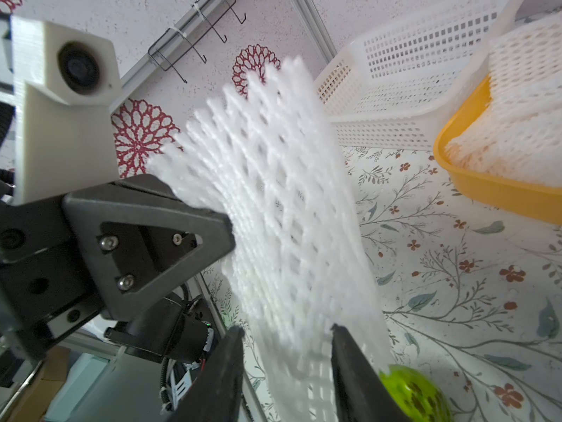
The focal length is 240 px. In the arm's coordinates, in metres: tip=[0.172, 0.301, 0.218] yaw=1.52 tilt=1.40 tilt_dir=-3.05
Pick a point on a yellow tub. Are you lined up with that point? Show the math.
Yellow tub: at (558, 205)
Going straight down, the gripper lands at: (289, 341)
Gap right in the picture ≈ 0.160 m
Gap up in the picture ≈ 0.114 m
Picture right, in the arm's axes = (cos(yaw), sin(yaw)) = (cos(1.52), sin(1.52)) = (0.051, 0.999)
Picture up, in the arm's axes = (-sin(yaw), cos(yaw)) = (-0.999, 0.051)
Move = gap right × picture right + gap up × picture up = 0.160 × (0.051, 0.999) + 0.114 × (-0.999, 0.051) = (-0.106, 0.166) m
New position = tip + move = (0.172, 0.301) + (-0.106, 0.166) = (0.066, 0.467) m
Distance to move = √((-0.106)² + 0.166²) = 0.197 m
Lined up (within 0.02 m)? 0.197 ≥ 0.02, so no
